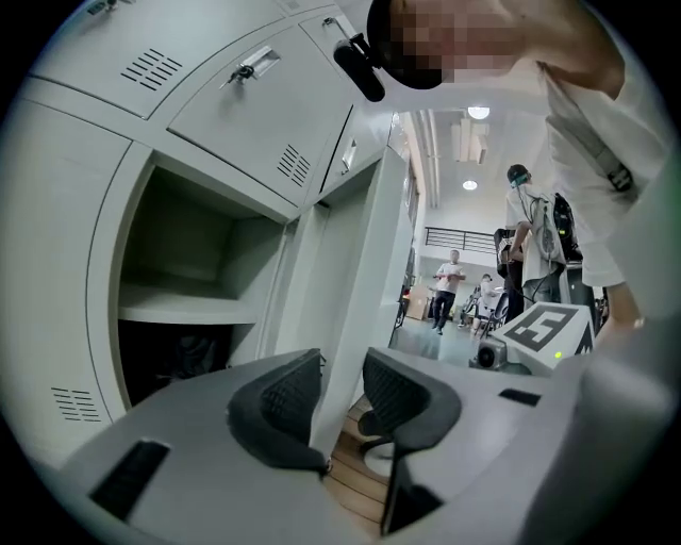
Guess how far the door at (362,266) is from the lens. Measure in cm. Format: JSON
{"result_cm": 10.0}
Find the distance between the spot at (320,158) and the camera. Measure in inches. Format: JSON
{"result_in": 12.2}
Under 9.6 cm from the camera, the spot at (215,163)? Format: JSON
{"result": false}
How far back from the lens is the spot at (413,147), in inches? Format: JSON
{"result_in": 135.7}
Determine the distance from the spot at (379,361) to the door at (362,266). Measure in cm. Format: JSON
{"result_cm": 6.0}
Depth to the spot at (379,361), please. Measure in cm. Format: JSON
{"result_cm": 8.8}
